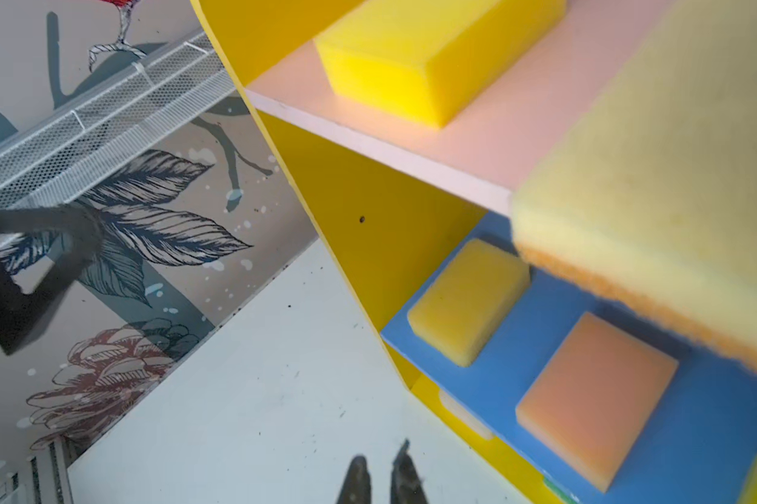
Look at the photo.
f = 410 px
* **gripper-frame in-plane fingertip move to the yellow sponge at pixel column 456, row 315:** 7.4 cm to the right, 14.1 cm down
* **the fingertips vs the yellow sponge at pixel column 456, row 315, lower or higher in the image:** lower
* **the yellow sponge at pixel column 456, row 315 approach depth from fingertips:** 24.7 cm
